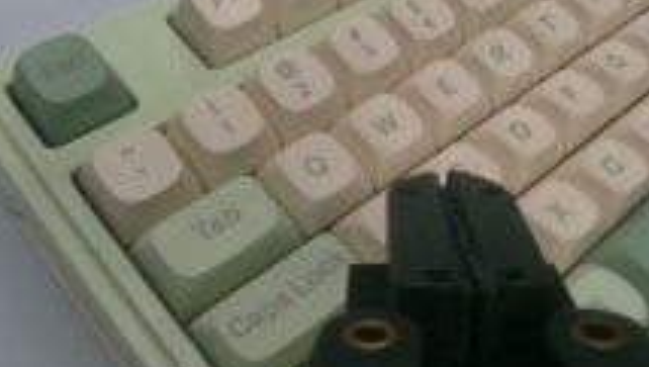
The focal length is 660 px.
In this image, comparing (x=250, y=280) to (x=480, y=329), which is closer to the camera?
(x=480, y=329)

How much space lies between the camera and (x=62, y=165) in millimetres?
133

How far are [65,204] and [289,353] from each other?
0.052 meters

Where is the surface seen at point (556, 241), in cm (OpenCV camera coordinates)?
(4.6, 1.1, 12.7)

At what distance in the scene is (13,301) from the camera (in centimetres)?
14.6

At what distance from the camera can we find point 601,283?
0.124 m

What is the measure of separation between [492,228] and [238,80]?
0.083m

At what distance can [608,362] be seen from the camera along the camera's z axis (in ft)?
0.203

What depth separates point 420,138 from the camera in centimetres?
14.0

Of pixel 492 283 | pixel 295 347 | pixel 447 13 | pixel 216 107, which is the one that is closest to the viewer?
pixel 492 283

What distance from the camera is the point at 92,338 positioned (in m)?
0.142

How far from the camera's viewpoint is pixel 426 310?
7.4cm

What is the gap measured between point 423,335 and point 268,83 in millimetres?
79

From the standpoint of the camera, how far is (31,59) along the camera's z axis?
0.134m

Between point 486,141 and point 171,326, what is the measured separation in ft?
0.245

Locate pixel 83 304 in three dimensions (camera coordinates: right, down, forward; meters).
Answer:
(-0.047, 0.024, 0.132)

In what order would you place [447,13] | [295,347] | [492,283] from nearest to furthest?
[492,283], [295,347], [447,13]

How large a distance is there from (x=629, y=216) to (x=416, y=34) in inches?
2.48

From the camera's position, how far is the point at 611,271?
0.126 metres

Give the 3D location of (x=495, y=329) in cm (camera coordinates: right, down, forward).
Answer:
(1.9, 1.6, 7.2)

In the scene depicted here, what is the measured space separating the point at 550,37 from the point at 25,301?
0.447ft

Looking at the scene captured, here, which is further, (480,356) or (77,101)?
(77,101)

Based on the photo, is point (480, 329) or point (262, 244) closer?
point (480, 329)
